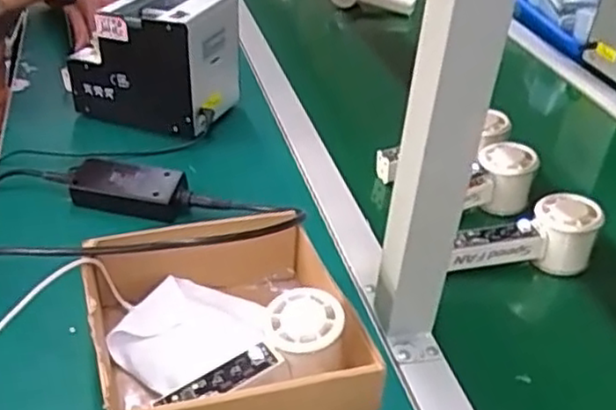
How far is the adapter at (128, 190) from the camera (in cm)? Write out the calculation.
Edge pixels: (68, 185), (186, 204)
True size ~ 12.5 cm
Apparent size = sqrt((186 - 68)**2 + (204 - 185)**2) = 120 px
Focal length ~ 690 px
Distance from the camera = focal length * true size / apparent size = 690 * 12.5 / 120 = 71.9 cm
